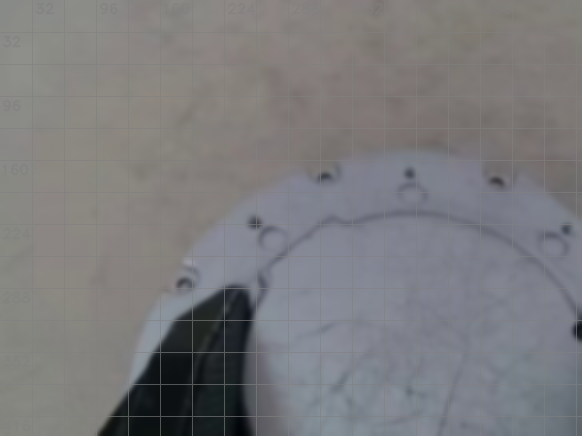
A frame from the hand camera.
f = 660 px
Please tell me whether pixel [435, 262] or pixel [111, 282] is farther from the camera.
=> Pixel [111, 282]
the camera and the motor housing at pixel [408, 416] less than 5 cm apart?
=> No
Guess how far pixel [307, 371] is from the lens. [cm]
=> ~9.7 cm
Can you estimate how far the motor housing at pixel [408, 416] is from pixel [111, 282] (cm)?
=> ~8.5 cm
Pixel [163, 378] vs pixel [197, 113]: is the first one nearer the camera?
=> Yes
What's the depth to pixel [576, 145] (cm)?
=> ~16.6 cm
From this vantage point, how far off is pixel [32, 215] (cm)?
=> ~16.7 cm
